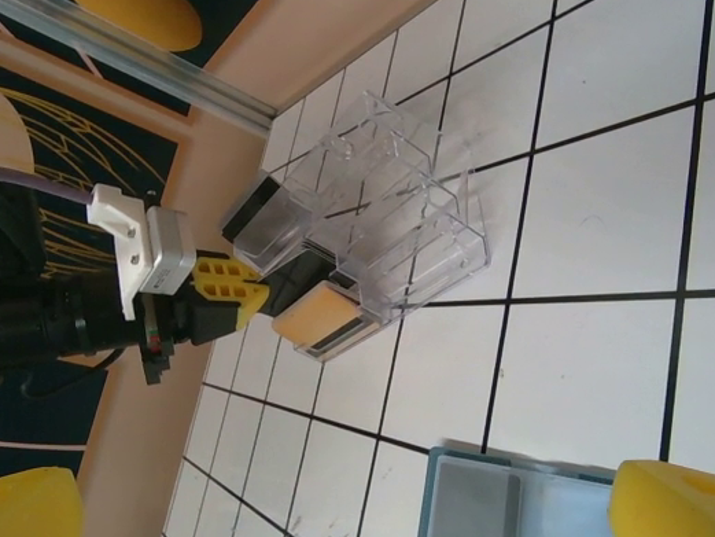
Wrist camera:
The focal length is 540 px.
**Say the depth of pixel (x=98, y=13). [cm] Just the number.**
72.1

**Which has the larger distance to the camera, pixel (x=658, y=55) or pixel (x=78, y=529)?**
pixel (x=658, y=55)

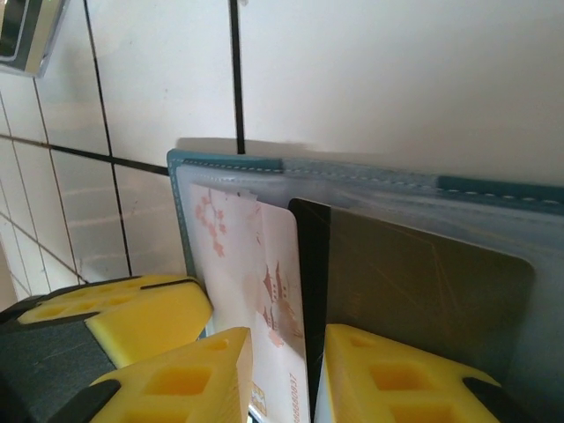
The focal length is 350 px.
**Say the depth of pixel (x=463, y=53). [cm] Just the number.**
6.5

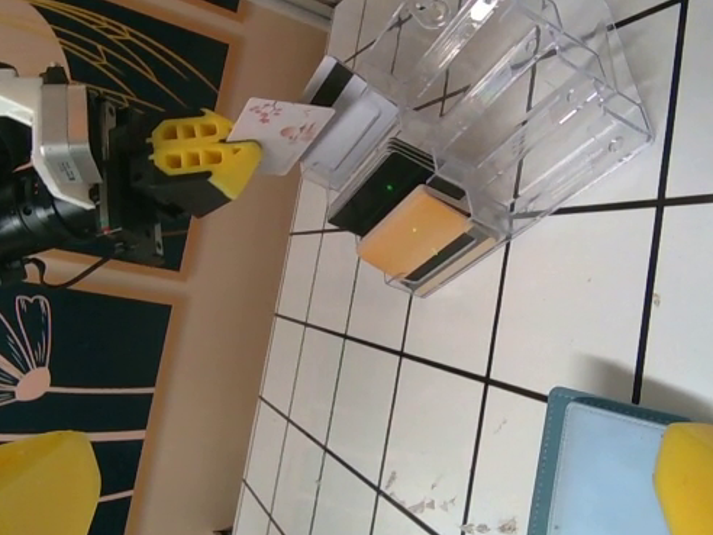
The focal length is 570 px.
**Say the depth of pixel (x=400, y=493). [cm] Just the number.**
39.6

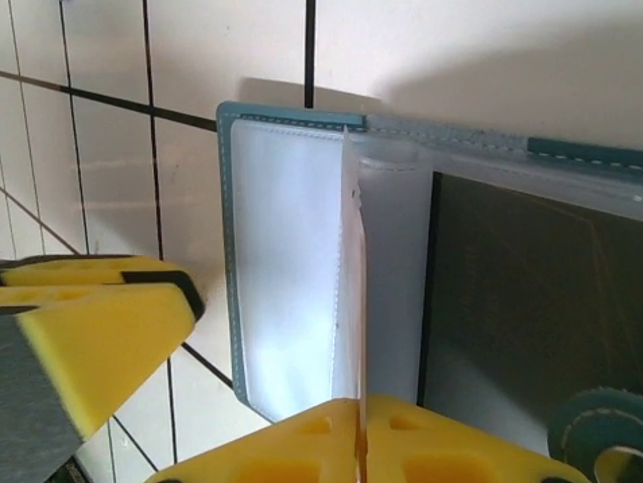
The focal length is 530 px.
**Say the depth of pixel (x=12, y=58). [cm] Just the number.**
36.2

